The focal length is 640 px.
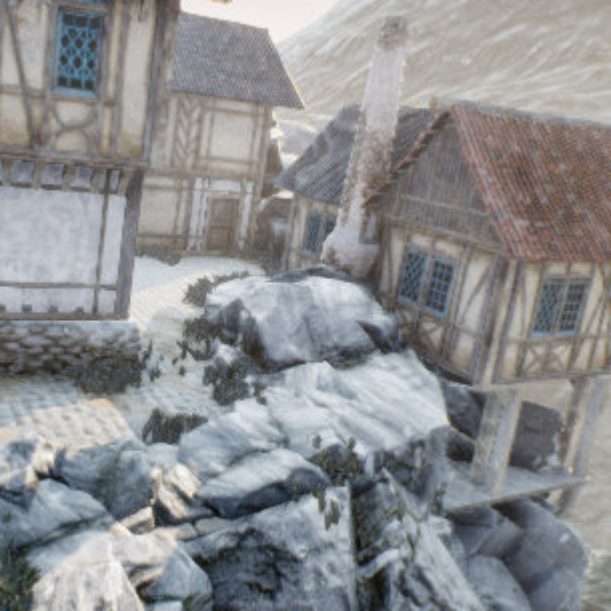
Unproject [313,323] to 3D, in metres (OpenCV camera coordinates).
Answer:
(0.06, 0.32, 14.44)

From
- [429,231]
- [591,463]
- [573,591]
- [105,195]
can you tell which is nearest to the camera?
[105,195]

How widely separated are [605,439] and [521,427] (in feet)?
54.8

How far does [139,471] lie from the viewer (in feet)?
26.8

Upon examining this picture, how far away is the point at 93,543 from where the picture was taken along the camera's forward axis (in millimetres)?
7029

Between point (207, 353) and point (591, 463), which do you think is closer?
point (207, 353)

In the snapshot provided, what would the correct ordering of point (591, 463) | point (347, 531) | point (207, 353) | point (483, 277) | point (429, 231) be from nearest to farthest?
point (347, 531)
point (207, 353)
point (483, 277)
point (429, 231)
point (591, 463)

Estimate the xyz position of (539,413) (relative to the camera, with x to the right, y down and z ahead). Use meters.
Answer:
(6.15, 2.80, 19.33)

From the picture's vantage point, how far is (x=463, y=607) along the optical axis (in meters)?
10.4

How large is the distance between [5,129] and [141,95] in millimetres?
2335

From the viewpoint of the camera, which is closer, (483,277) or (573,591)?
(483,277)

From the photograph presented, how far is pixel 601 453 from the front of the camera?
32681 millimetres

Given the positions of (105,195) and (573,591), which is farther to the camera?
(573,591)

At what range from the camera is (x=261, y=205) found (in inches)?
1047

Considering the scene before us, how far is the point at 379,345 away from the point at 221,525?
7.83 meters

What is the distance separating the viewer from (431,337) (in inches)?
642

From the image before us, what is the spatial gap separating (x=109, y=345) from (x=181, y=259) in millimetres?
10880

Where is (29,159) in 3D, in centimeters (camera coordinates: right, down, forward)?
(-457, -243, 979)

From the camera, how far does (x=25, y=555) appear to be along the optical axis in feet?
21.9

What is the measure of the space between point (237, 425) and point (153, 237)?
13.7 m

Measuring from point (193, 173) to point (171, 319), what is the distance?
851cm

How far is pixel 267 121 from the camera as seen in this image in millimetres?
23597

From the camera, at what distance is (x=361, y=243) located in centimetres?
1743
